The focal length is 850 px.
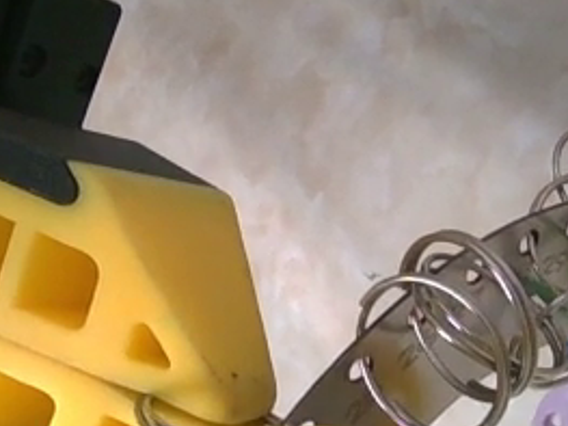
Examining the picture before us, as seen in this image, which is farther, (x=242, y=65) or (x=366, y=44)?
(x=242, y=65)

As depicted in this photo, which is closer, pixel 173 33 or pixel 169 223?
pixel 169 223

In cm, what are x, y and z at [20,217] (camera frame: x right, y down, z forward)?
(-3.4, 0.0, 11.2)

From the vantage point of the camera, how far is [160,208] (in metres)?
0.118

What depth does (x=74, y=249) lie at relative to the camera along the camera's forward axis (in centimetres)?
11.5

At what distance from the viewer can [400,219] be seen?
0.312 m

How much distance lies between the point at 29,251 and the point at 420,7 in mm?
253

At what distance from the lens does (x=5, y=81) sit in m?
0.159

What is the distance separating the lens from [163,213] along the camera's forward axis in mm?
117

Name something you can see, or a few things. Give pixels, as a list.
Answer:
- keyring (478, 305)

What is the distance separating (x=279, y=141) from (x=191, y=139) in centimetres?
6.5

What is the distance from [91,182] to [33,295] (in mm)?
17

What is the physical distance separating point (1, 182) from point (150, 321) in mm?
27

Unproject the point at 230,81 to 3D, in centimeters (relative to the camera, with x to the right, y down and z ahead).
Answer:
(-2.6, -6.4, 40.9)

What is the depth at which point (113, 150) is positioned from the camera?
0.134 meters

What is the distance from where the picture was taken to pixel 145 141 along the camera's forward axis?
448 millimetres

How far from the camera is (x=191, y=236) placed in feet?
0.397

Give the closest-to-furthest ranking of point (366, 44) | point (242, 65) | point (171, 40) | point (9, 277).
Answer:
point (9, 277) → point (366, 44) → point (242, 65) → point (171, 40)
